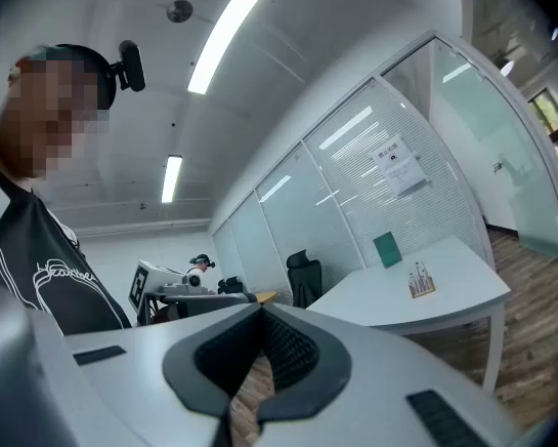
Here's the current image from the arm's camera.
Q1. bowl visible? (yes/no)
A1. no

Q2. Where in the image do you see the green card, and how far from the camera (in feet)?
A2. (387, 249), 3.7 ft

